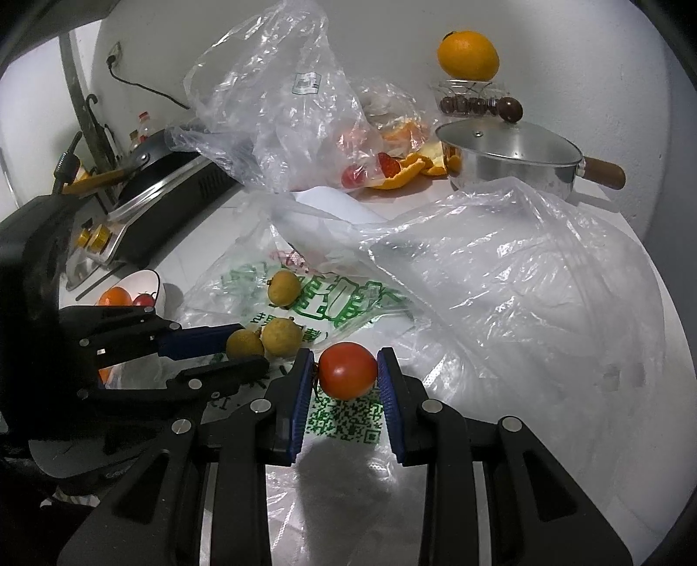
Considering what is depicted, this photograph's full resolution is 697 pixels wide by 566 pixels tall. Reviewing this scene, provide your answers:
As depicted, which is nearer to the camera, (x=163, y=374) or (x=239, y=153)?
(x=163, y=374)

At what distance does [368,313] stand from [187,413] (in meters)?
0.126

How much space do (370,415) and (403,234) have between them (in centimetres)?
9.4

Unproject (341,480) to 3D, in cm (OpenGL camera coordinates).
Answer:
(-0.2, -9.7, -10.7)

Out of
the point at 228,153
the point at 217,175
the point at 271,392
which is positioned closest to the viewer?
the point at 271,392

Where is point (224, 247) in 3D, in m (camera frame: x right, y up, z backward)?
(-0.144, 0.044, -0.296)

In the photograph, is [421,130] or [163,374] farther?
[421,130]

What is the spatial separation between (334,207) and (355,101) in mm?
178

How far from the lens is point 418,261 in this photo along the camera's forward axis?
0.099 metres

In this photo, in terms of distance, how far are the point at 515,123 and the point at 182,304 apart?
388 millimetres

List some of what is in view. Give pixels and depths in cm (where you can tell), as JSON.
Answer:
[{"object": "crumpled clear bag", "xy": [283, 112]}, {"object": "red cherry tomato", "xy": [347, 369], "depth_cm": 11.2}, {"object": "pan", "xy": [160, 178], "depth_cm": 35.4}, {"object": "orange", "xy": [468, 54]}]

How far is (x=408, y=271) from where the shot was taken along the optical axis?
0.100 m

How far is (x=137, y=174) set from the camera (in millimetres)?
387

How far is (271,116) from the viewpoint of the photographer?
0.851ft

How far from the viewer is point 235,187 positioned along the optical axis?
18.03 inches

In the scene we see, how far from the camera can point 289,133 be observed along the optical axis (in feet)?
0.865

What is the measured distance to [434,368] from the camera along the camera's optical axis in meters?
0.136

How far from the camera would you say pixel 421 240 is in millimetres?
98
